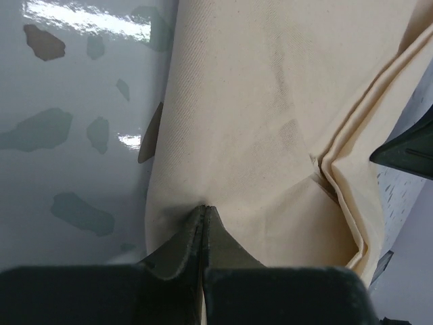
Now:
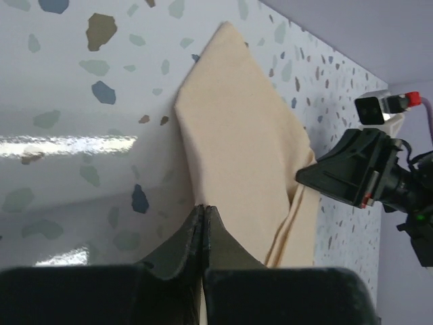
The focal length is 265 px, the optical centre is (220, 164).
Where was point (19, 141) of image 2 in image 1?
out of view
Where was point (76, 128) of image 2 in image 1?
out of view
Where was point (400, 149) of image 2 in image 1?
out of view
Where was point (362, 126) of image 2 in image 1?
out of view
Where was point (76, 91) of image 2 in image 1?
out of view
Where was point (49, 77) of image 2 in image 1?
out of view
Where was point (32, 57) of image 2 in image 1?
out of view
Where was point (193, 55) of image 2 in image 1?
out of view
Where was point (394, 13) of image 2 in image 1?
out of view
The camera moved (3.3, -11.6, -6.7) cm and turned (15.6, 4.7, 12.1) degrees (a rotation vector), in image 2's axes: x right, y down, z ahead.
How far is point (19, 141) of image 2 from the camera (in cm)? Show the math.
Same point in image 1: out of view, so can't triangulate
Depth ≈ 13.1 cm
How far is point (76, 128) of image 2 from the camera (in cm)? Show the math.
Same point in image 1: out of view, so can't triangulate
Depth ≈ 15.0 cm
